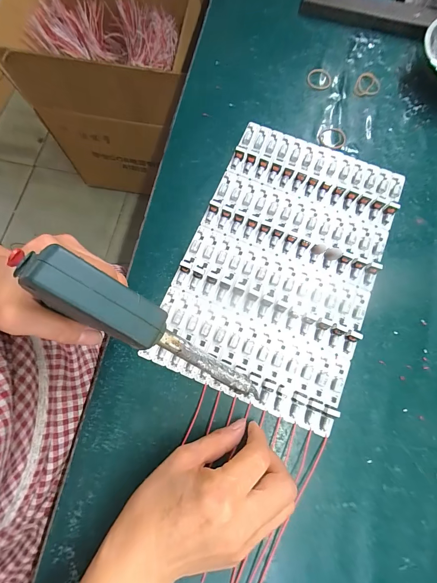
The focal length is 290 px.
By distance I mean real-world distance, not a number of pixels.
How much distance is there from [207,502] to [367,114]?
0.44m

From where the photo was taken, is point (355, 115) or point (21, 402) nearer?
point (21, 402)

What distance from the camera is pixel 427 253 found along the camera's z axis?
30.8 centimetres

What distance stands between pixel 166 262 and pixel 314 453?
233mm

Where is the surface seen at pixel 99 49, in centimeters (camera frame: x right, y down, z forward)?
(-35.1, -71.4, 84.3)

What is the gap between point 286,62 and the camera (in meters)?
0.38

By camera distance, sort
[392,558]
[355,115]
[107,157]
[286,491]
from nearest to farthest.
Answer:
[286,491] → [392,558] → [355,115] → [107,157]

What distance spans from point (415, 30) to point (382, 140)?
0.18 metres

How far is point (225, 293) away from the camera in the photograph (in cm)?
29.0

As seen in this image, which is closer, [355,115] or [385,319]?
[385,319]

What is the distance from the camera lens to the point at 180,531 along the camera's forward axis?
180 millimetres

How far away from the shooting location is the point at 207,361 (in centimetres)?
20.2

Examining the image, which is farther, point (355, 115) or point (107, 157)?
point (107, 157)

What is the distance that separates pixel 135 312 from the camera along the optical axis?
17.4 cm

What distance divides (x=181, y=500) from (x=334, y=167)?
0.35 metres

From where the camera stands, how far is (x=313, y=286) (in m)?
0.30

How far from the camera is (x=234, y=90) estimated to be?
36.5 centimetres

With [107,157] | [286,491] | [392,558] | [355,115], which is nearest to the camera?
[286,491]

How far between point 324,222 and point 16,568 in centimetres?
47.5

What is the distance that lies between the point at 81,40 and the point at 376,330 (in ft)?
3.57

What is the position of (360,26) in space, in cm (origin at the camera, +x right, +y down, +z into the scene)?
(19.4, -36.1, 39.0)

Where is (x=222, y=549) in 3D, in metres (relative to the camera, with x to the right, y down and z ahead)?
(0.003, 0.162, 0.179)

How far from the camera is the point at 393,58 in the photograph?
389 mm
